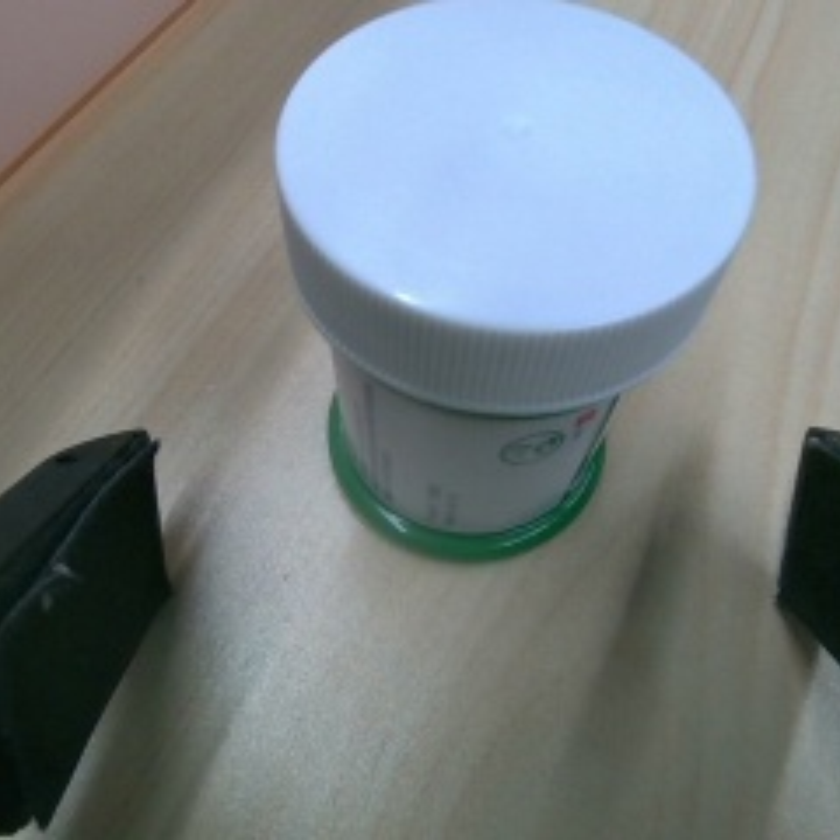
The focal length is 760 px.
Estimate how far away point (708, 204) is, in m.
0.061
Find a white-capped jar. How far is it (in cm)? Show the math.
Location: (498, 264)
Endpoints: (310, 314), (755, 176)
Size in the image = sqrt((755 - 310)**2 + (314 - 176)**2) = 466 px
Actual size ~ 3.9 cm
Distance = focal length * actual size / size in the image = 760 * 3.9 / 466 = 6.4 cm
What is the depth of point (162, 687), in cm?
9.7
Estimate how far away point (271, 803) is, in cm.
9.1
